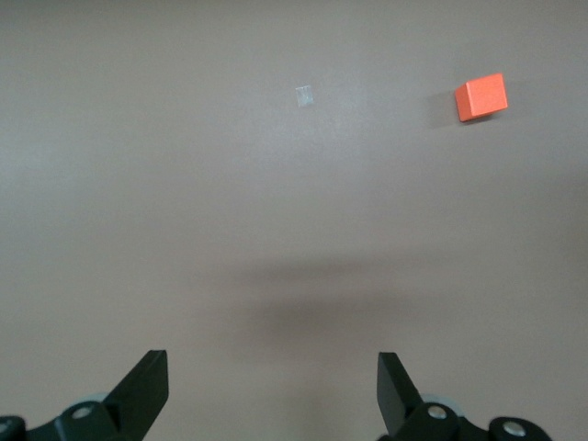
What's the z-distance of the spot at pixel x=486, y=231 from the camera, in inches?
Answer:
Around 22.0 in.
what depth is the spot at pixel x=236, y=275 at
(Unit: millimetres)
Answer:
601 mm, roughly.
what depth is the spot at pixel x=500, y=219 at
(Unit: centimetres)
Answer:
55.6 cm.
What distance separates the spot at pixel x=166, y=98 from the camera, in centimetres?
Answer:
Approximately 57.4 cm.
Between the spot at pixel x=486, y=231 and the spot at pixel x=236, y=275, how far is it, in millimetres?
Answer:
approx 410 mm
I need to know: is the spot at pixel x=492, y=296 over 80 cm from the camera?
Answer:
No.
